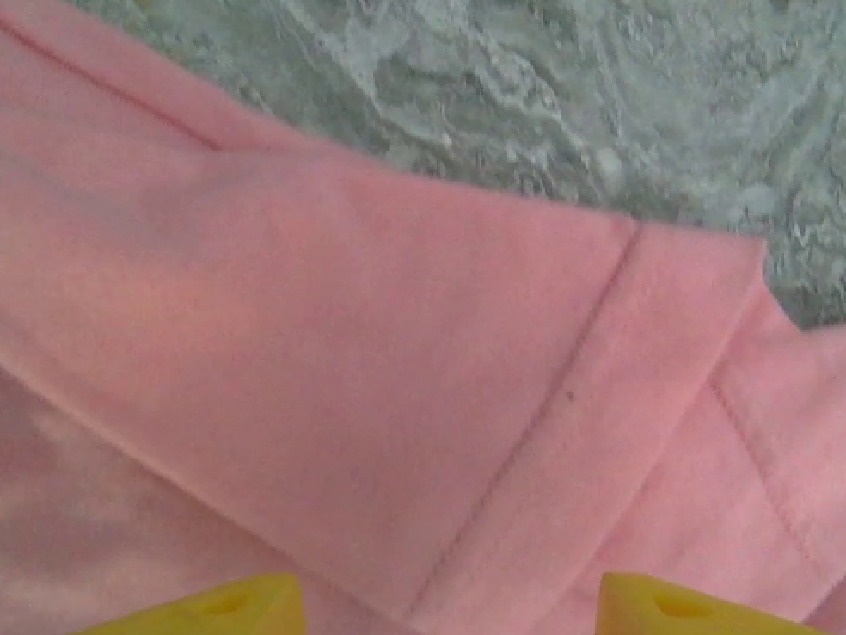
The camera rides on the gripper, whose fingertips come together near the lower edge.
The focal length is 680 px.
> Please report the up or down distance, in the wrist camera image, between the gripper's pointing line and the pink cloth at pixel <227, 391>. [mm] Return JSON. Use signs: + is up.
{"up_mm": 16}
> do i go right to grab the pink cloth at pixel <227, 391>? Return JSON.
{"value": false}
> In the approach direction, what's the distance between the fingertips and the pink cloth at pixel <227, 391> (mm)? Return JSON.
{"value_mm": 34}
